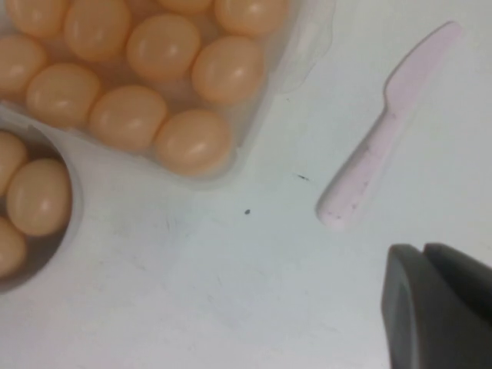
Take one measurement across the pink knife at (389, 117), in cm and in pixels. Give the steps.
Real size: about 16.7 cm
Opposite edges: (329, 225), (442, 25)
Size in the image = sqrt((442 - 329)^2 + (225 - 25)^2) = 230 px
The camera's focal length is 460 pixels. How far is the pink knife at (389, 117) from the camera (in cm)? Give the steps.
Distance = focal length * real size / size in the image = 460 * 16.7 / 230 = 33.4 cm
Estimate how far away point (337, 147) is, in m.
0.338
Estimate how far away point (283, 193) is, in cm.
33.8
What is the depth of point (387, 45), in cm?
34.3
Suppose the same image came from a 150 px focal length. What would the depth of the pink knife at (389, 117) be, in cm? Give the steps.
Distance = focal length * real size / size in the image = 150 * 16.7 / 230 = 10.9 cm
